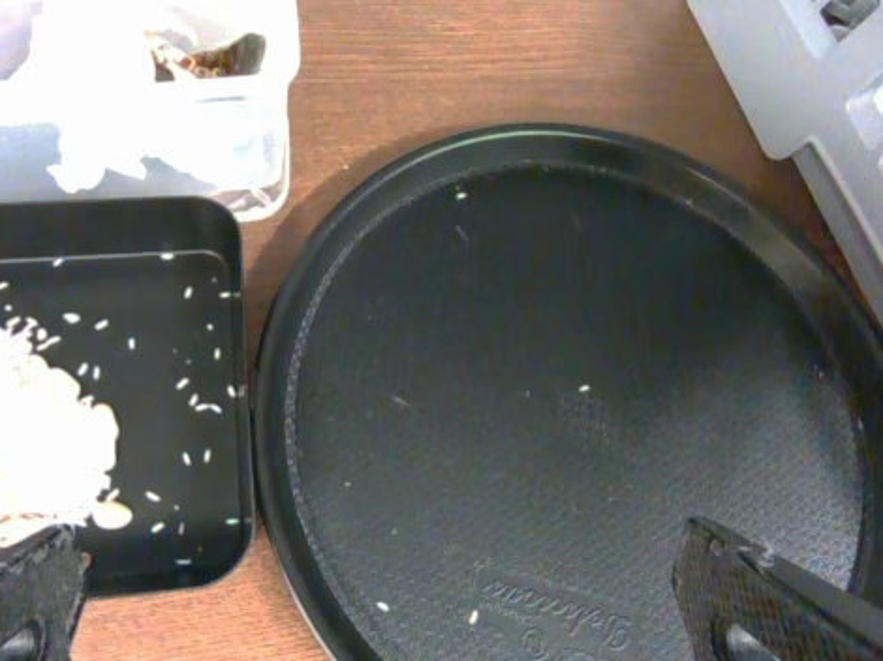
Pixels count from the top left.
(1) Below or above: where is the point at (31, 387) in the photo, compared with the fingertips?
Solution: In the photo, the point at (31, 387) is above the fingertips.
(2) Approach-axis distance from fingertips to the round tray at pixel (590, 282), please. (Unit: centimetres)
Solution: Roughly 27.3 centimetres.
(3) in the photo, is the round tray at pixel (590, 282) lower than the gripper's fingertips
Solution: No.
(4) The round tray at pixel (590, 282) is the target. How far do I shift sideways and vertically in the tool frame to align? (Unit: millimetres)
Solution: It's 124 millimetres to the right and 58 millimetres down in the gripper's frame.
